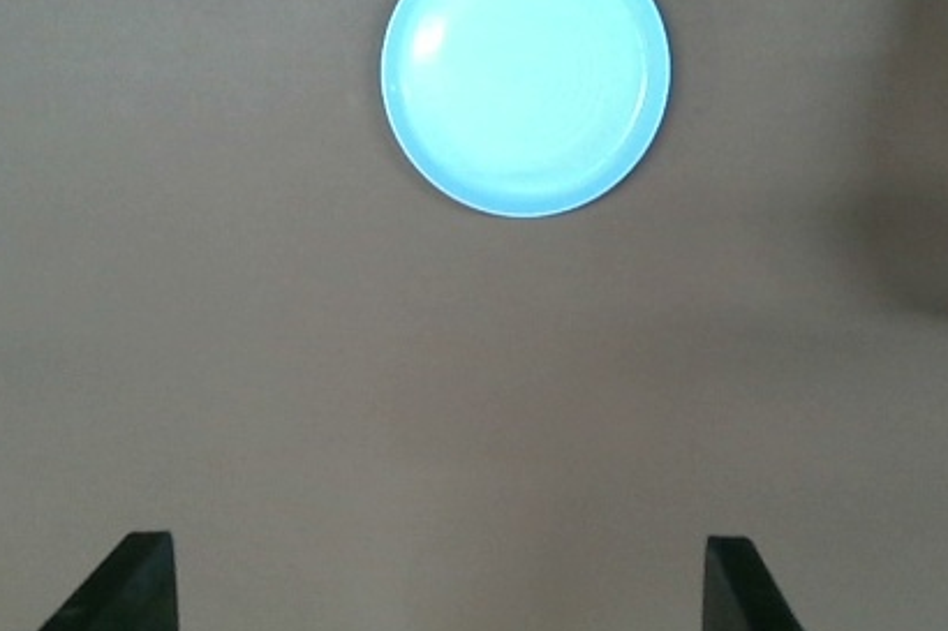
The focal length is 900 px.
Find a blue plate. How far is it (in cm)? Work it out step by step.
Position in the image: (526, 40)
Edges: (382, 70), (669, 70)
Size in pixels = 669 - 382 = 287 px
True size ~ 18.6 cm
Distance = focal length * true size / size in pixels = 900 * 18.6 / 287 = 58.3 cm
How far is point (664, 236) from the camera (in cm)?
60.9
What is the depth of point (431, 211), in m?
0.61
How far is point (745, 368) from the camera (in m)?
0.62
